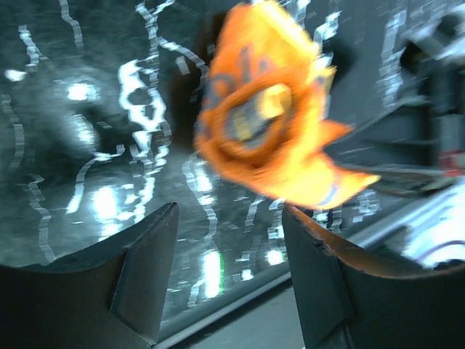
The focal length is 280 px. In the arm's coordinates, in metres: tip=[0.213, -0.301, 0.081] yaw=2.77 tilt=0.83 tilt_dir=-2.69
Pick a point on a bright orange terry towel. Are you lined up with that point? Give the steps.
Bright orange terry towel: at (262, 132)
Where the gripper would land if lowered straight down: (170, 179)
Gap right in the picture ≈ 0.022 m
Gap up in the picture ≈ 0.041 m
Picture right, in the arm's axes = (cos(yaw), sin(yaw)) = (cos(2.77), sin(2.77)) = (-0.932, 0.363)
Picture up, in the arm's axes = (-sin(yaw), cos(yaw)) = (-0.363, -0.932)
Move = gap right · picture right + gap up · picture up = 0.022 · (-0.932, 0.363) + 0.041 · (-0.363, -0.932) = (-0.035, -0.030) m
Target = tip + move = (0.213, -0.301) + (-0.035, -0.030) = (0.178, -0.331) m
Length of the move = √((-0.035)² + (-0.030)²) = 0.046 m
Lined up (within 0.02 m)? 0.046 ≥ 0.02, so no
